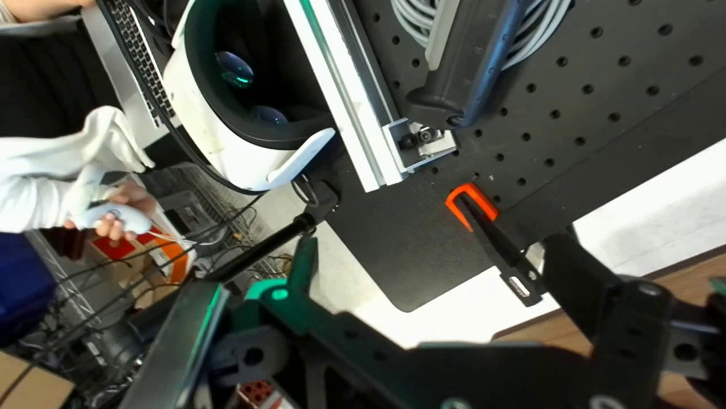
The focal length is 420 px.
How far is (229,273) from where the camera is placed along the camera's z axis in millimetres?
395

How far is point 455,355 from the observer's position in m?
0.092

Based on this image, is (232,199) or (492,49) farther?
(232,199)

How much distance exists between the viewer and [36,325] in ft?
3.362

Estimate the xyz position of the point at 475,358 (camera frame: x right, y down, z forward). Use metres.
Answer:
(0.025, 0.034, 0.092)

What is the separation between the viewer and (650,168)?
0.933ft

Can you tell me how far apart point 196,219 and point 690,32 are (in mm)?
1604

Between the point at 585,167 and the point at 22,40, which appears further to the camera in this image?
the point at 22,40

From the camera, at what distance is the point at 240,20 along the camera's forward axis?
1.357ft

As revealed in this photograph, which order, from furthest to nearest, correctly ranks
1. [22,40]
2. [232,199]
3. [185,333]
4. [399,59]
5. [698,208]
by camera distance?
[232,199], [698,208], [22,40], [399,59], [185,333]

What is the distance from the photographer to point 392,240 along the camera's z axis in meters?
0.439

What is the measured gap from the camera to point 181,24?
1.220ft

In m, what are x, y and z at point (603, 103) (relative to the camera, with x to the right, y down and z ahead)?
(0.163, -0.068, 0.281)

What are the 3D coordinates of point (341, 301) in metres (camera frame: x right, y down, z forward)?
(-0.086, 0.395, 1.700)

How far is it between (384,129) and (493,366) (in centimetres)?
26.5

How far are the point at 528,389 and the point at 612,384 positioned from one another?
16mm

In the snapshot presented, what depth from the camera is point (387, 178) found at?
1.155 feet

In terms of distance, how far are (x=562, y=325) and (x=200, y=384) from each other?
436 millimetres

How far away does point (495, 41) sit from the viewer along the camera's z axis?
0.868 feet

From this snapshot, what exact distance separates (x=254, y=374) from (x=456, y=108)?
0.234m

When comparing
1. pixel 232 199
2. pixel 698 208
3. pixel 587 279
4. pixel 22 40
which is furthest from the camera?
pixel 232 199

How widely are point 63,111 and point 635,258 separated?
54.39 inches

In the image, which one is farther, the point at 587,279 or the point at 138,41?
the point at 138,41
